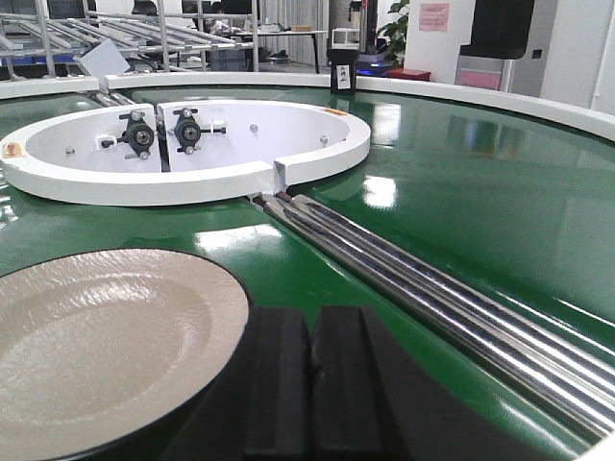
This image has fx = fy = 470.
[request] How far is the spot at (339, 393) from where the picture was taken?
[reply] 3.4 in
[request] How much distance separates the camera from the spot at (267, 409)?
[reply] 3.1 in
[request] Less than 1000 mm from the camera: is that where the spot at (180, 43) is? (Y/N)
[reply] N
